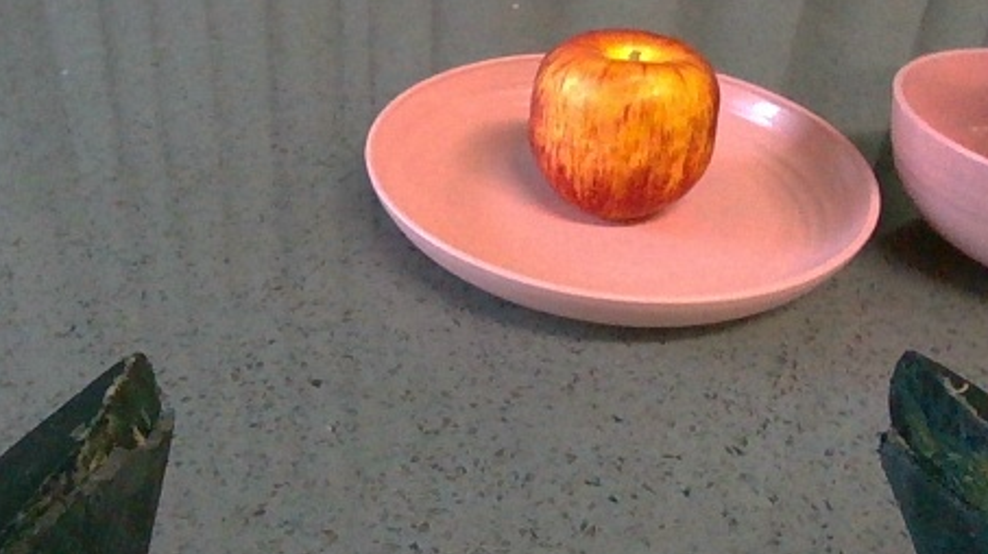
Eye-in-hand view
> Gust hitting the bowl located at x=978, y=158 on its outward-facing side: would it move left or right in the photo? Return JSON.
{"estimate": "left"}
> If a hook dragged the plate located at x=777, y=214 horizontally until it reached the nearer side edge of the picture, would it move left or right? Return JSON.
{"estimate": "right"}
